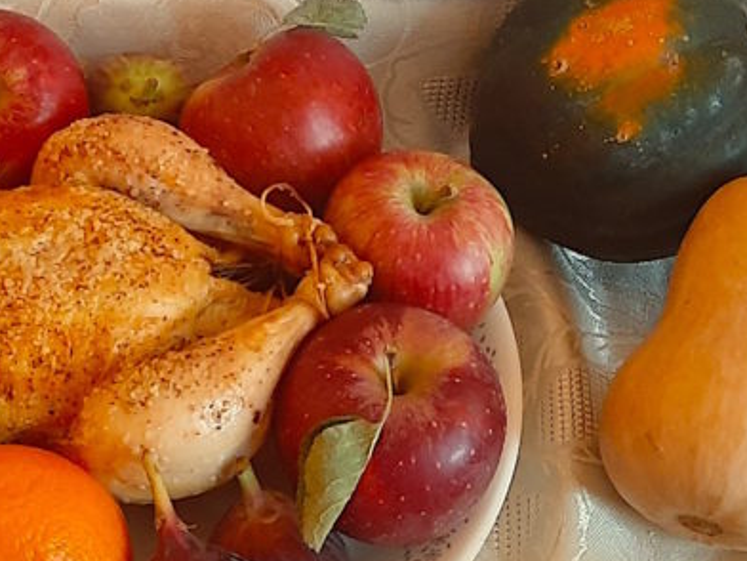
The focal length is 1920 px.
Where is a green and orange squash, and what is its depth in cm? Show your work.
Pixel: (624, 103)
Edge pixels: (505, 201), (740, 6)
Size in the image = √((740 - 505)² + (201 - 6)²) = 305 px
Physical size ≈ 10.9 cm
Distance = focal length · physical size / size in the image = 1920 · 10.9 / 305 = 68.6 cm
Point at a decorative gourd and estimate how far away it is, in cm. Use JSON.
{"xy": [744, 373], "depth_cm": 62.0}
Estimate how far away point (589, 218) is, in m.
0.698
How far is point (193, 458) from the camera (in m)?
0.601
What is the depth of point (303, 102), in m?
0.677
